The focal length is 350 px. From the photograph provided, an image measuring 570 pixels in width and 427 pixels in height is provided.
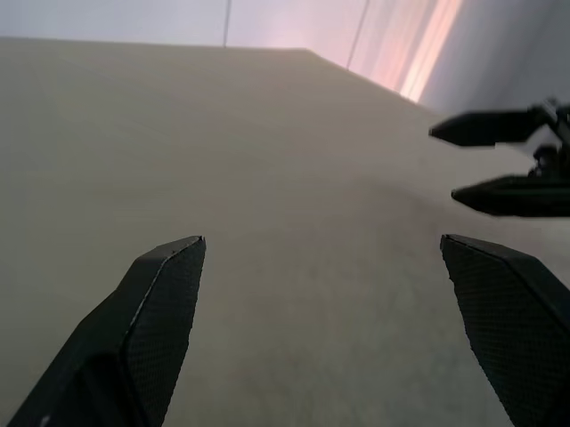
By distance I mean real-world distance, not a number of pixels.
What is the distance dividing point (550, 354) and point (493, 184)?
17.2 cm

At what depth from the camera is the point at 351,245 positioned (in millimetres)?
252

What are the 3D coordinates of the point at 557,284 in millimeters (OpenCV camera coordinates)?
(53, 14, 69)

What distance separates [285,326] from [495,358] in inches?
4.76

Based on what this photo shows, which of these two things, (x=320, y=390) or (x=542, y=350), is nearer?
(x=542, y=350)

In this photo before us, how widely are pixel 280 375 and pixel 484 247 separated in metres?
0.114

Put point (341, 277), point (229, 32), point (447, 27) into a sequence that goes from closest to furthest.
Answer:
1. point (341, 277)
2. point (229, 32)
3. point (447, 27)

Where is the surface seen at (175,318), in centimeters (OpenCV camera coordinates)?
(-2.4, 2.3, 7.7)

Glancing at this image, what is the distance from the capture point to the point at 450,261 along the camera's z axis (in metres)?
0.099

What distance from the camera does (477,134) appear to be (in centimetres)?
26.2

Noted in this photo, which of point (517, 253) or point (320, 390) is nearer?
point (517, 253)

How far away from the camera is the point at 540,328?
6.4 centimetres

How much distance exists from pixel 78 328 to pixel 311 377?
13.0 cm

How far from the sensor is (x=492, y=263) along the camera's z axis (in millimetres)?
79

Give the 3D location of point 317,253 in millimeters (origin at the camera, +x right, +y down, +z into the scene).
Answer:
(21, 26, 237)

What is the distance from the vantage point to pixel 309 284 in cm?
21.4

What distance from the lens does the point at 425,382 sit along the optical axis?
0.589ft

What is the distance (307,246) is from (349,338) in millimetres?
70

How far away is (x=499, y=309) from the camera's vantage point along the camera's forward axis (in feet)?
0.248

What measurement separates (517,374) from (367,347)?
126 millimetres

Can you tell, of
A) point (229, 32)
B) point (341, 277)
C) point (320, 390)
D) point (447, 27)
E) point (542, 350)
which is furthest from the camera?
point (447, 27)

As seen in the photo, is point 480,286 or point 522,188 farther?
point 522,188

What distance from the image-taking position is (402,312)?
21.4 cm
